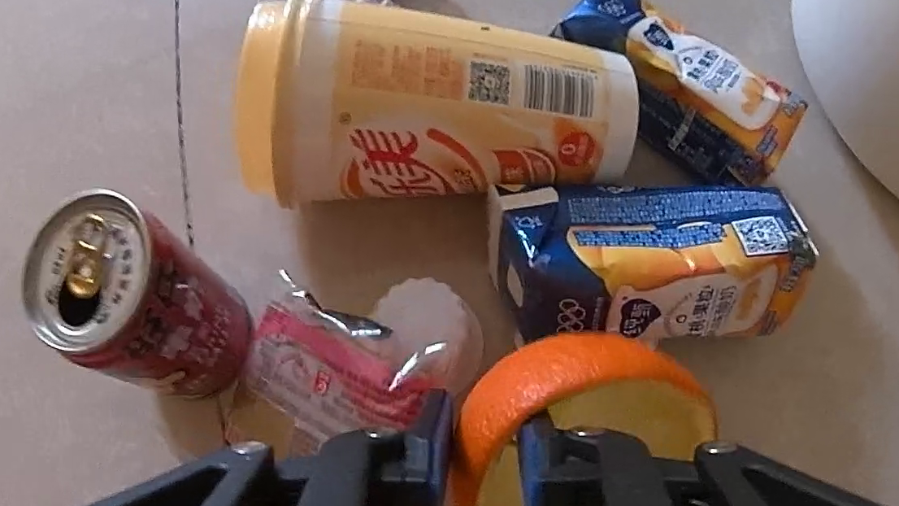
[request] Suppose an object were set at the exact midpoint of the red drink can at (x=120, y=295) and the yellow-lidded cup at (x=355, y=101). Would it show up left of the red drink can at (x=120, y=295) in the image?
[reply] No.
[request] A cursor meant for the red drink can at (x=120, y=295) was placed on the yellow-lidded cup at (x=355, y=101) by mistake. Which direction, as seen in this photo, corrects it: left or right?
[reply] Left.
